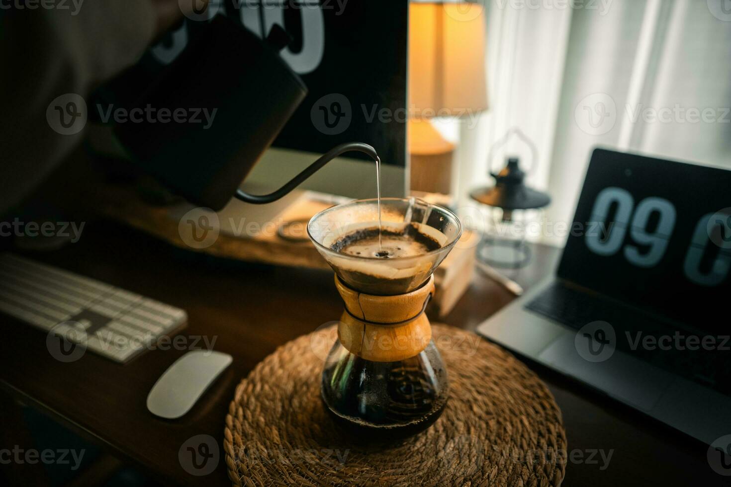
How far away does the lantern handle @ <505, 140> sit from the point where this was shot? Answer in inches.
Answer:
about 32.7 in
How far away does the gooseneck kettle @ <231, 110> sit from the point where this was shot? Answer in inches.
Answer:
about 15.9 in
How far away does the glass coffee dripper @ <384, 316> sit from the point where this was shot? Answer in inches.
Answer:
about 17.1 in
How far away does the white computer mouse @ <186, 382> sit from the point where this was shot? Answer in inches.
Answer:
about 21.3 in
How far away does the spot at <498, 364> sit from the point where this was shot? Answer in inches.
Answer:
about 22.2 in
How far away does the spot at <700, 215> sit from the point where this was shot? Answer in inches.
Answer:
about 23.9 in
